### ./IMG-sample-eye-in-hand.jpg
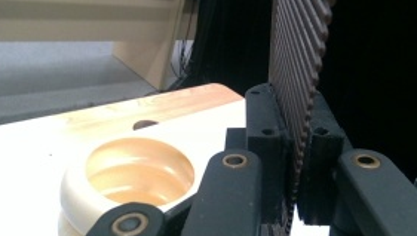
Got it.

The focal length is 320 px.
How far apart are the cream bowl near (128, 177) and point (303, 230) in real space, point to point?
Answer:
21.1cm
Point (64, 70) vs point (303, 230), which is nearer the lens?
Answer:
point (303, 230)
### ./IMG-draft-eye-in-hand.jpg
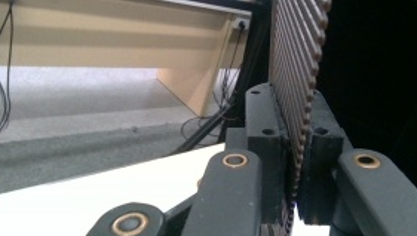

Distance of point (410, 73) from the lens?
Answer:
103.3cm
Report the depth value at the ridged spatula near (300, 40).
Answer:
7.4cm
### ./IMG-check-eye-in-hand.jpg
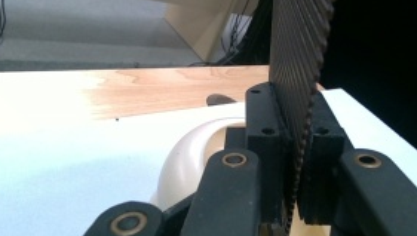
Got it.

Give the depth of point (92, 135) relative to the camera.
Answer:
26.9cm
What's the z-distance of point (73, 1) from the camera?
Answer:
198.7cm
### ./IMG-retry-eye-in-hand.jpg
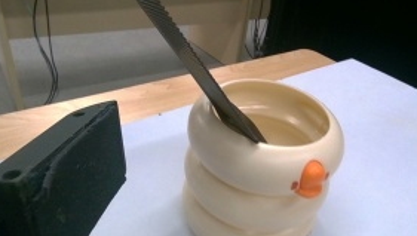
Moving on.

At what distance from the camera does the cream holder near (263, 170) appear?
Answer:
17.5cm
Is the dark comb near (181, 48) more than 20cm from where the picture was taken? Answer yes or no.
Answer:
no
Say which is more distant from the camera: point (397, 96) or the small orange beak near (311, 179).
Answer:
point (397, 96)
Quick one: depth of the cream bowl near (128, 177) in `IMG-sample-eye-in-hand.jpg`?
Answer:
27.5cm
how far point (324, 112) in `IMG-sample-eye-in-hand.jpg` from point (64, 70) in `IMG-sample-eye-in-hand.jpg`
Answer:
211.4cm
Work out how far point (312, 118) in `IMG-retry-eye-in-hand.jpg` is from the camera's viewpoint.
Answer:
22.5cm
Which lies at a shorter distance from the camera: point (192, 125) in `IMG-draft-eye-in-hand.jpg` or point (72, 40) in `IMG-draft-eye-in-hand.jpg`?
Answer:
point (72, 40) in `IMG-draft-eye-in-hand.jpg`
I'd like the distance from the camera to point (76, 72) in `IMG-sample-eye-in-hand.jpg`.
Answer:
201.9cm
